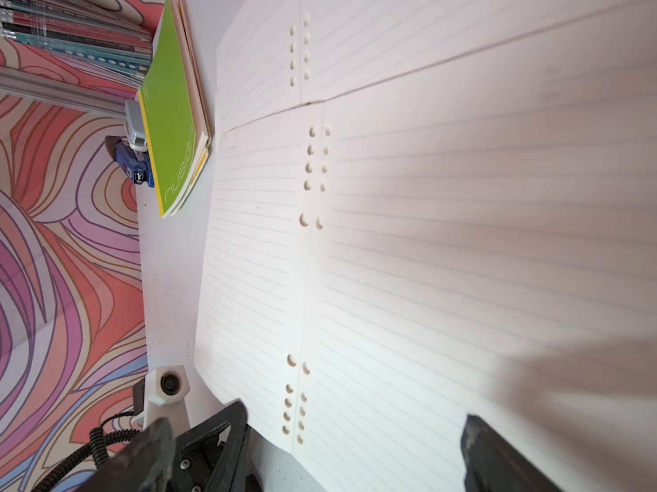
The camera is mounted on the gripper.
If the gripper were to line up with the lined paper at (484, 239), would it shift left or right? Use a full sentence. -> Relative to the end effector, the lined paper at (484, 239) falls on the right.
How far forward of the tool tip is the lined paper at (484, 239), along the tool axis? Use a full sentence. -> Only counting the approach direction, the lined paper at (484, 239) is forward of the fingertip plane by 4.1 centimeters.
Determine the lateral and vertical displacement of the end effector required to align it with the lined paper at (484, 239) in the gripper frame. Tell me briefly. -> Move 6.0 centimeters to the right and 4.6 centimeters up.
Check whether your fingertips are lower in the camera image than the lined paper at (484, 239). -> Yes.
